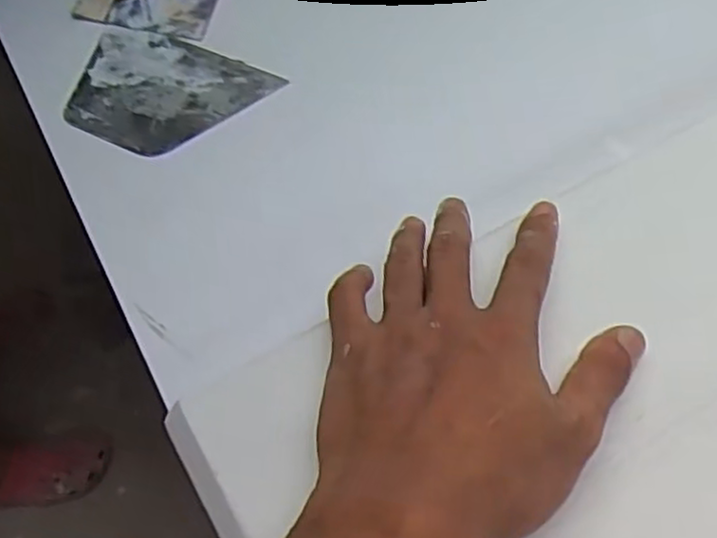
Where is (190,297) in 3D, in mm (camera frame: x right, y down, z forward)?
(-92, 16, 402)

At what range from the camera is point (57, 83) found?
1.611 feet

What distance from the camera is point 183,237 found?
0.42 m

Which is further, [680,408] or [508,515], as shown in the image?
[680,408]

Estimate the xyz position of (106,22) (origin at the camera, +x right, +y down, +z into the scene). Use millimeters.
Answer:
(-180, -177, 526)

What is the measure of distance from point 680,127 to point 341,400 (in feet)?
0.94

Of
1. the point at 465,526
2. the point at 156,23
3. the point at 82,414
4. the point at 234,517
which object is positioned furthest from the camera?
the point at 82,414

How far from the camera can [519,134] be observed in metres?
0.47

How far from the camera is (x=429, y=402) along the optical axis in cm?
27.8

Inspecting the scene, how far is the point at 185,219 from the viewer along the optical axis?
423 millimetres

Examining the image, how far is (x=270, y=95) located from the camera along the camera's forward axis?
48.4 cm

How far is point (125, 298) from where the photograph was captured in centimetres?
39.8

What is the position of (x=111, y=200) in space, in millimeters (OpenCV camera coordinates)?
(-145, -40, 431)

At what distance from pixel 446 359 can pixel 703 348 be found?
0.412ft

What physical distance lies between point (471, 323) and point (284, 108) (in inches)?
9.15

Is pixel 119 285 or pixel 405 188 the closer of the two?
pixel 119 285

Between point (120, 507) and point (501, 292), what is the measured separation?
3.864ft

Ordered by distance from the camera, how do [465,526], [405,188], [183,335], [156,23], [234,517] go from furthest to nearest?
[156,23]
[405,188]
[183,335]
[234,517]
[465,526]

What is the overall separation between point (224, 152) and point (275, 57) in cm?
8.9

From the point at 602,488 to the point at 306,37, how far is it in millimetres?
354

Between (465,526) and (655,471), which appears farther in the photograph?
(655,471)

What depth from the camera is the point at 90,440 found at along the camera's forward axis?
1295 mm

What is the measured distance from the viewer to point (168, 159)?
450 mm
